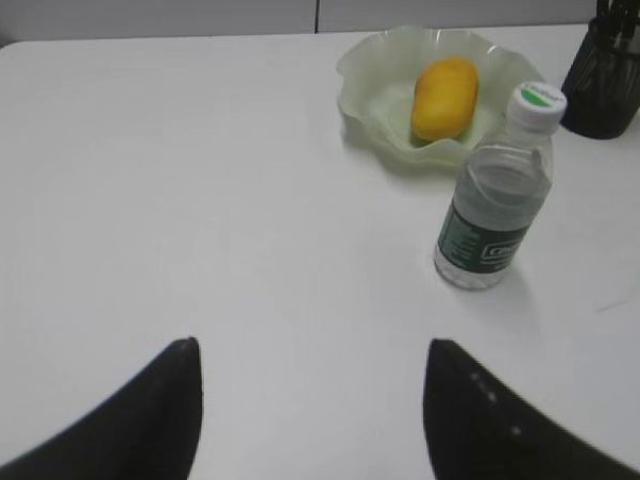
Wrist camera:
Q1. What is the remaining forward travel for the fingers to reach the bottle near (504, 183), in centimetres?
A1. 23.0 centimetres

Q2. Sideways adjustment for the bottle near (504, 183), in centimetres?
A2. Right: 12.9 centimetres

